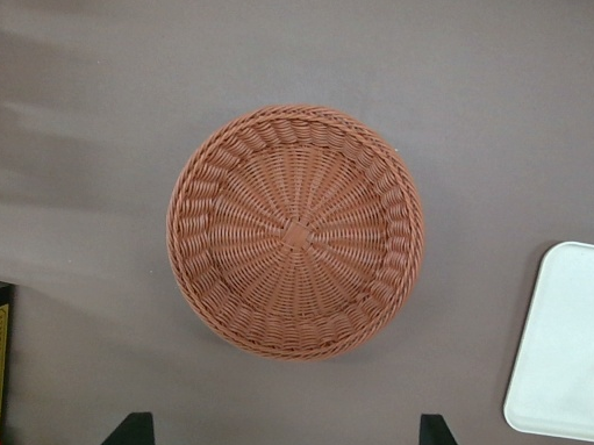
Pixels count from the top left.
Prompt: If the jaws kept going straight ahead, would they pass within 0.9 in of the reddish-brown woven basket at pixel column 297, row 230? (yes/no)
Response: no

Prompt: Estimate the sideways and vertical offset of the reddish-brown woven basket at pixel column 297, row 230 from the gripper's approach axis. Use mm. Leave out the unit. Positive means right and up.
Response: [-19, 42]

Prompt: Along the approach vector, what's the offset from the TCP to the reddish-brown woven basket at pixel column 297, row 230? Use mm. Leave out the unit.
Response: 402

